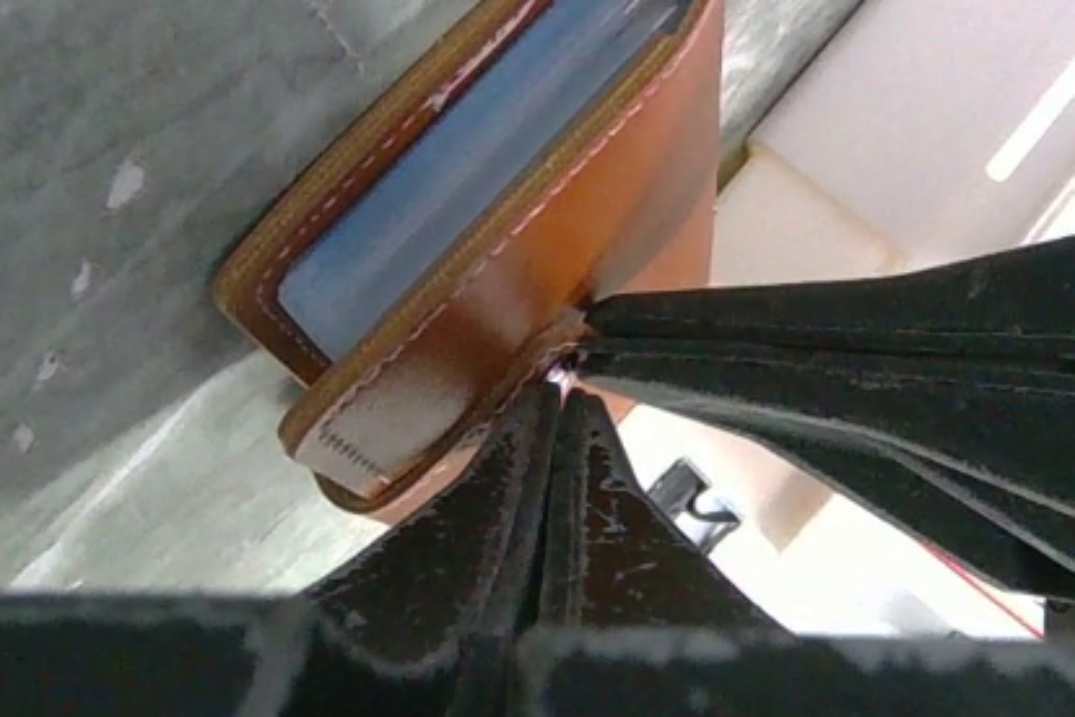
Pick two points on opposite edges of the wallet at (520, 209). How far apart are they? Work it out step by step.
True size ≈ 6.7 cm
Endpoints: (281, 438), (723, 16)
Size in the image = √((723 − 281)² + (438 − 16)²) = 611 px
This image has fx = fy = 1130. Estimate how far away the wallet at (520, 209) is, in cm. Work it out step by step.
Depth = focal length × true size / size in the image = 1130 × 6.7 / 611 = 12.4 cm
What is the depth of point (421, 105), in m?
0.120
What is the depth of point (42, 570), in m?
0.126
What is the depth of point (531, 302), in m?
0.134
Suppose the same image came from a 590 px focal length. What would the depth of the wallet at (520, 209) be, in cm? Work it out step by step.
Depth = focal length × true size / size in the image = 590 × 6.7 / 611 = 6.5 cm
